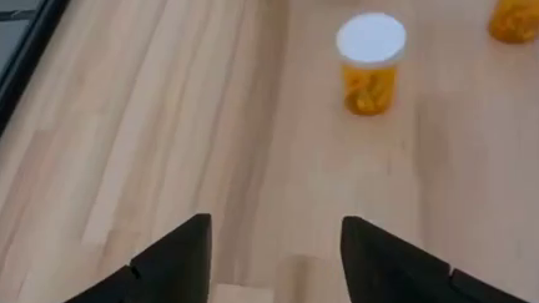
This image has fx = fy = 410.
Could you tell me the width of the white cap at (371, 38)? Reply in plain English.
Approximately 0.044 meters.

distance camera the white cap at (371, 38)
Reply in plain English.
0.273 meters.

